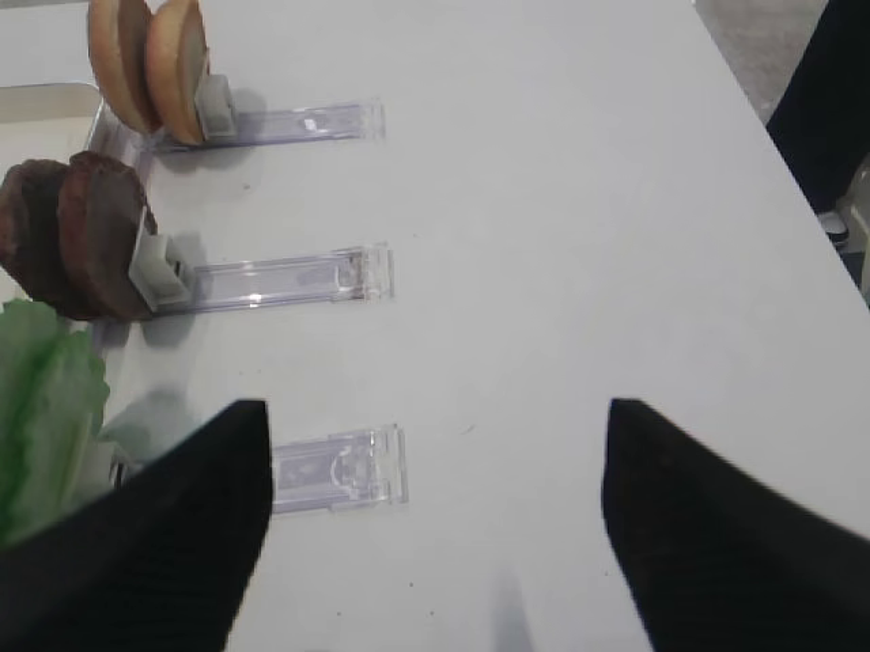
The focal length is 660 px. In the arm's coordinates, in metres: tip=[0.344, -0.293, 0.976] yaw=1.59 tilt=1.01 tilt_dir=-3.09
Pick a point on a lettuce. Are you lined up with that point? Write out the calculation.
Lettuce: pixel (48, 408)
Spot straight below the gripper: (457, 644)
Error right in the picture ≈ -0.155 m
Error up in the picture ≈ 0.070 m
Picture right, in the arm's axes = (cos(yaw), sin(yaw)) = (cos(1.59), sin(1.59)) = (-0.019, 1.000)
Picture up, in the arm's axes = (-sin(yaw), cos(yaw)) = (-1.000, -0.019)
Move = error right × picture right + error up × picture up = -0.155 × (-0.019, 1.000) + 0.070 × (-1.000, -0.019) = (-0.067, -0.156) m
Goal = tip + move = (0.344, -0.293) + (-0.067, -0.156) = (0.277, -0.449) m
Length of the move = √((-0.067)² + (-0.156)²) = 0.170 m
Lined up (within 0.02 m)? 0.170 ≥ 0.02, so no
